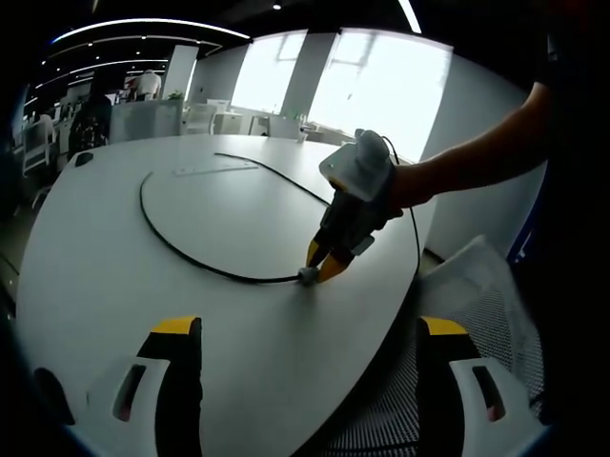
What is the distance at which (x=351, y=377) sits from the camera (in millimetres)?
174

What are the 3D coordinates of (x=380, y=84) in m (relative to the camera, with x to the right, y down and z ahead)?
(1.013, -2.063, 2.157)

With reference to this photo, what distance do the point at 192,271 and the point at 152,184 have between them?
1.021ft

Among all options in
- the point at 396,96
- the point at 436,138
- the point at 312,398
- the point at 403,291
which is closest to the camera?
the point at 312,398

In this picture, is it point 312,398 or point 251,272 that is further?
point 251,272

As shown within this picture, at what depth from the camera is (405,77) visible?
1.896 metres

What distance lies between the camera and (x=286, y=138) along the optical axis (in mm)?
1531

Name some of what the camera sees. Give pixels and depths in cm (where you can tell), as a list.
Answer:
- cable (166,242)
- gland (307,275): 27.0 cm

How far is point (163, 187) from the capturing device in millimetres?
375

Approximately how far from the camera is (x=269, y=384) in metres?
0.149

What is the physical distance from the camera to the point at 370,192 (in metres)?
0.209

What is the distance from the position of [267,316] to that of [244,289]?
0.154 ft

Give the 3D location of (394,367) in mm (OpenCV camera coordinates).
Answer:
(107, 172, 192)

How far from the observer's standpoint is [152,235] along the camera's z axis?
0.825 ft

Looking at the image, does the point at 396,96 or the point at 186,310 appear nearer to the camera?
the point at 186,310

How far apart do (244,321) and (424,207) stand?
103.4 cm

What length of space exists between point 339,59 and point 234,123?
2252 millimetres

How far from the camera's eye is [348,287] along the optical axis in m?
0.298
